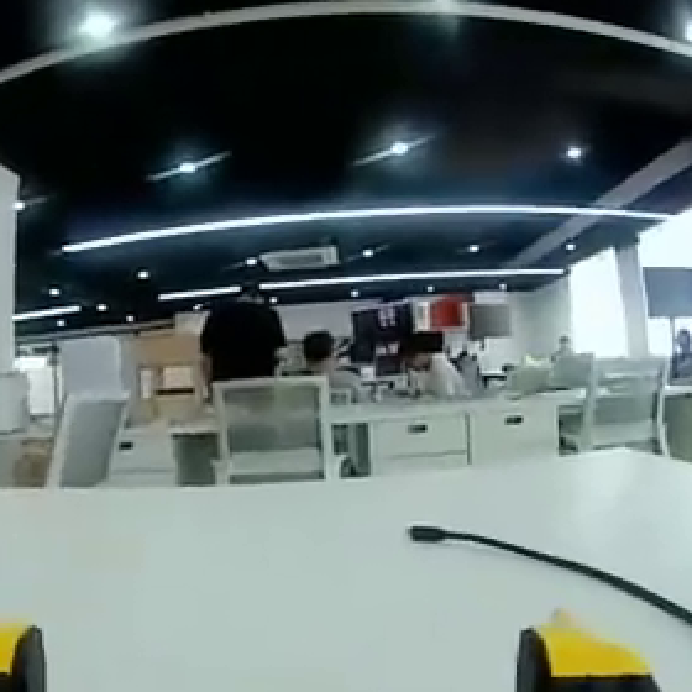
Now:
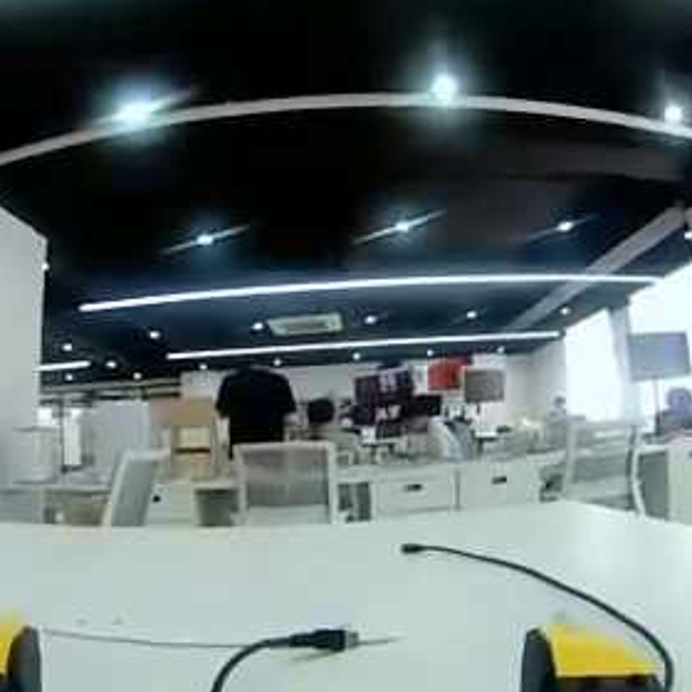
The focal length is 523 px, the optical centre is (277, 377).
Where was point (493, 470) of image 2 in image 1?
[506, 410]
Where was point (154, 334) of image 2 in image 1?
[143, 274]
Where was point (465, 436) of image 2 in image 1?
[471, 373]
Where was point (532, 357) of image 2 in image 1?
[536, 294]
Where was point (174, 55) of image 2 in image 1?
out of view
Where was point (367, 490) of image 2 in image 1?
[365, 432]
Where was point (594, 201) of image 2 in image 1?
[604, 129]
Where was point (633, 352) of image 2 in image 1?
[650, 287]
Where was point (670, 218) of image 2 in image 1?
[685, 151]
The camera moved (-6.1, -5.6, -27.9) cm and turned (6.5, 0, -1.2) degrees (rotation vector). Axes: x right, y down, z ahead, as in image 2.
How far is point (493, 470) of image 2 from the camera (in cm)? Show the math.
In image 1: (506, 410)
Lens distortion: too large to triangulate
Depth by eye ≈ 223.4 cm
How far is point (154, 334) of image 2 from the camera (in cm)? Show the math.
In image 1: (143, 274)
Lens distortion: small
Corrected for the turn = (143, 274) rotated by (-6.5, 0, 1.2) degrees = (147, 332)
Shift in x = 147 − 154 = -7 px, too small to triangulate
Depth by eye ≈ 543.8 cm
